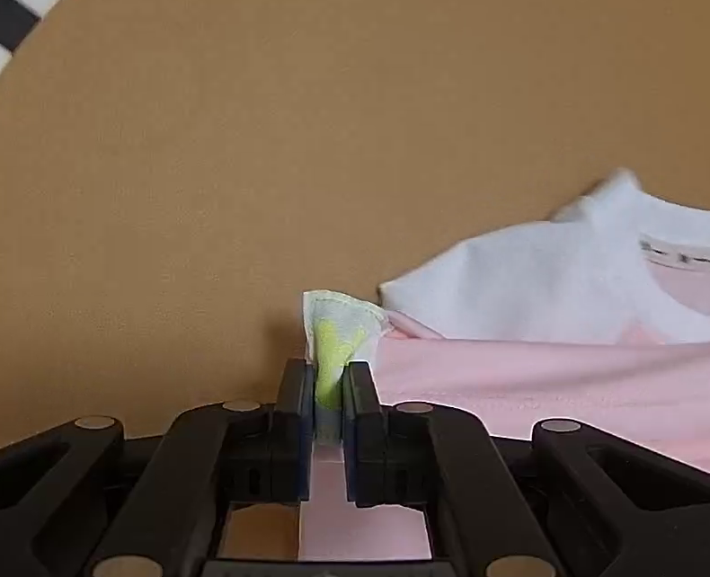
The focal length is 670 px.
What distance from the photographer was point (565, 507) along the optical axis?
8.5 centimetres

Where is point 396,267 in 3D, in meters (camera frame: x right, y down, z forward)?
(0.014, -0.007, 0.218)

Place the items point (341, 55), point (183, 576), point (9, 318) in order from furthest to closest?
1. point (341, 55)
2. point (9, 318)
3. point (183, 576)

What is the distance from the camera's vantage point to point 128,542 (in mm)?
67

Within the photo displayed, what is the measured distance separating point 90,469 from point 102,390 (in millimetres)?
119

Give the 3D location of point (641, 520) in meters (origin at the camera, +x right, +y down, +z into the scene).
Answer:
(0.033, 0.028, 0.070)

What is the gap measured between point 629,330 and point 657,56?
0.117 metres

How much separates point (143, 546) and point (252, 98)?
0.559 feet

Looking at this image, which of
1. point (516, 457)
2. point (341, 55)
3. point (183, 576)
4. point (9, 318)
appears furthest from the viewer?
point (341, 55)

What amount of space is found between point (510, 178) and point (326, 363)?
0.365ft

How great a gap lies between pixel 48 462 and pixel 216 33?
16.4 centimetres

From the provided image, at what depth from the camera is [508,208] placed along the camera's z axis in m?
0.229

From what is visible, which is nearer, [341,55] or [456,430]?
[456,430]

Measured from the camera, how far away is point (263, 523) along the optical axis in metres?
0.193

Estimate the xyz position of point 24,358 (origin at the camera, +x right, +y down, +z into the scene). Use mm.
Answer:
(-100, 23, 189)

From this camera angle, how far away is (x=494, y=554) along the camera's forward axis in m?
0.067

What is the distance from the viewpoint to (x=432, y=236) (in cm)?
22.2

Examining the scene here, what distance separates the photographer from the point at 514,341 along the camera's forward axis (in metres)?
0.203

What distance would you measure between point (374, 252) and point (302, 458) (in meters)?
0.119

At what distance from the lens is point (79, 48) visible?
0.198 meters

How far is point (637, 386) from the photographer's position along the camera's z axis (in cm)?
20.3

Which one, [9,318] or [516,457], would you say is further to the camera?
[9,318]

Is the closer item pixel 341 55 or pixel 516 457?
pixel 516 457
